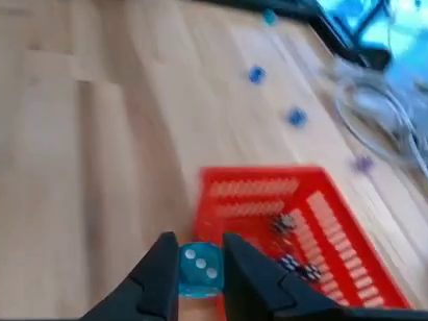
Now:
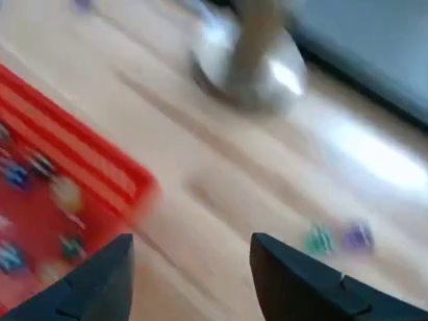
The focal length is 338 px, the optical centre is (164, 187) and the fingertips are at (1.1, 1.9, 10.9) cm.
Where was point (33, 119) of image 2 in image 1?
[327, 234]
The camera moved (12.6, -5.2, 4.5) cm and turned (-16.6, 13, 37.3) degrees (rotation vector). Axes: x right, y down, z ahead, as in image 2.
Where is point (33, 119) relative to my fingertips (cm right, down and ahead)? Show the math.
Same point in image 1: (327, 234)
Lens distortion: small
Without the rotation = (327, 234) rotated by (16.6, -13, -37.3) degrees = (214, 61)
Disparity in x = 214 - 33 = 181 px
Pixels from centre = 214 - 164 = 50 px
Depth = (focal length · move right - pixels from centre · move ahead) / disparity = (338 · 12.6 - 50 · 4.5) / 181 = (4258.8 - 225) / 181 = 4033.8 / 181 = 22.3 cm
Right of the camera = (x - centre x) · depth / focal length = (33 - 164) · 22.3 / 338 = -8.6 cm
Down from the camera = (y - centre y) · depth / focal length = (119 - 187) · 22.3 / 338 = -4.5 cm
From the fingertips = (right, down, depth) - fingertips = (-8.6, -4.5, 22.3) - (1.1, 1.9, 10.9) = (-9.7, -6.4, 11.4) cm
Between the fingers? no
